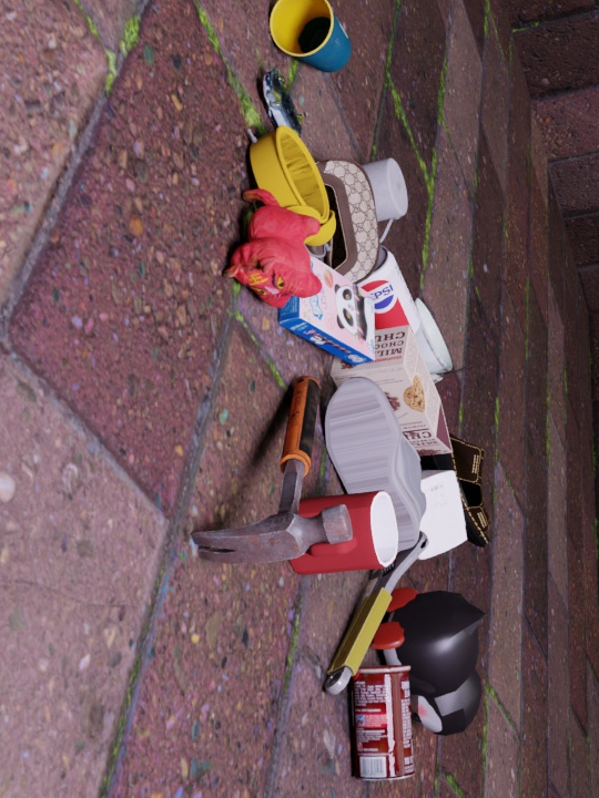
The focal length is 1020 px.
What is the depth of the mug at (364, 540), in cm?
106.9
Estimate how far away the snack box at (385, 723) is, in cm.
116.1
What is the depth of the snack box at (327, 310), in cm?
118.3
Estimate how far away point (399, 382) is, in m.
1.286
